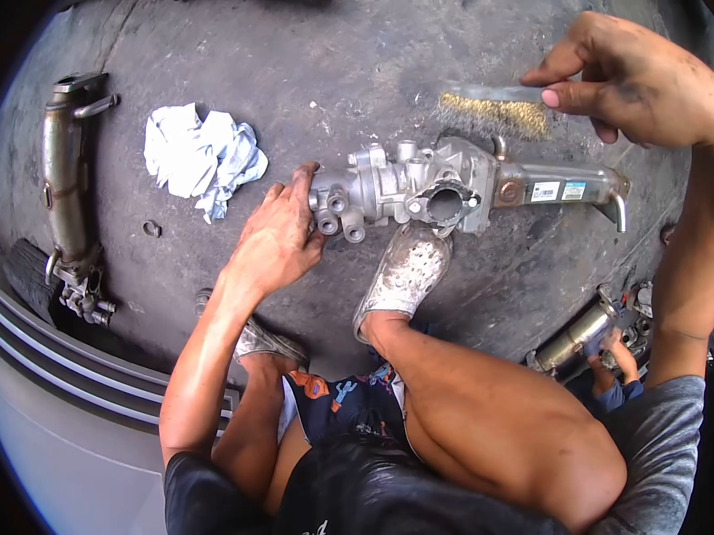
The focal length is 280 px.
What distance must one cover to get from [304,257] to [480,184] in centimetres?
20.6

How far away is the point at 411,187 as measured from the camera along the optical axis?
0.287 m

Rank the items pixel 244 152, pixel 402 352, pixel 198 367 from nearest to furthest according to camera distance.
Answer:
pixel 198 367 → pixel 244 152 → pixel 402 352

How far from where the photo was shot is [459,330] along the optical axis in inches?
25.88

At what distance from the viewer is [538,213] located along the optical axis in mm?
428

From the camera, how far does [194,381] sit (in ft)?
0.741

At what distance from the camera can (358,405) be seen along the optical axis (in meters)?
0.386

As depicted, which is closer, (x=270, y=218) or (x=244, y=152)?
(x=270, y=218)

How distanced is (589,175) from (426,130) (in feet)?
0.880

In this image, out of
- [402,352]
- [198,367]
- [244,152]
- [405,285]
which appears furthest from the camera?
[405,285]

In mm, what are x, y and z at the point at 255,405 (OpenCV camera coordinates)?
(-171, 223, 386)

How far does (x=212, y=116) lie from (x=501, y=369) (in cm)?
43.8

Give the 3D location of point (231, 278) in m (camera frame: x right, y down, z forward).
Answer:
(-0.123, 0.010, 0.247)

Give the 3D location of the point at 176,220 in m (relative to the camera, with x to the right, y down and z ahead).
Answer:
(-0.303, -0.079, 0.379)

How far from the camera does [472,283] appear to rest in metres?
0.535

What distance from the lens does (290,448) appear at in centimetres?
32.2

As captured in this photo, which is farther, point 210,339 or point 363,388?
point 363,388

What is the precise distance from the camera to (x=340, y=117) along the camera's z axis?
314mm

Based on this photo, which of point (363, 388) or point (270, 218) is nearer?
point (270, 218)

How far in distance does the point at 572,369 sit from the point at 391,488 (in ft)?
4.102

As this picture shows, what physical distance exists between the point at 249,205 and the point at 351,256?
0.618ft

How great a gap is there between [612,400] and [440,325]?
77.4cm

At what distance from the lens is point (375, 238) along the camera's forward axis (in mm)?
441
